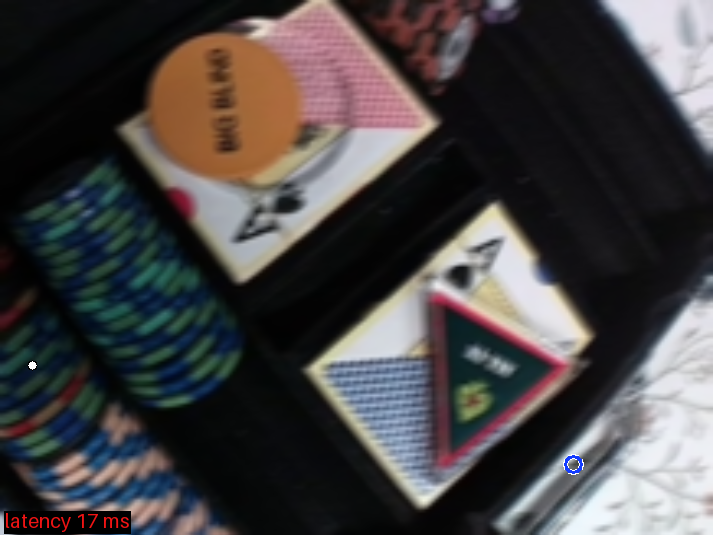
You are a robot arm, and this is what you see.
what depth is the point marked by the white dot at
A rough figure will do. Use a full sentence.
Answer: The camera is separated from the point marked by the white dot by 16 cm.
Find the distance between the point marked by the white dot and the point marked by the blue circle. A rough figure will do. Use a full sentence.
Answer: Taking depth into account, the point marked by the white dot and the point marked by the blue circle are 21 cm apart.
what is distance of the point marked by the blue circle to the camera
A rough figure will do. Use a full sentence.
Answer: The range from the camera to the point marked by the blue circle is 25 cm.
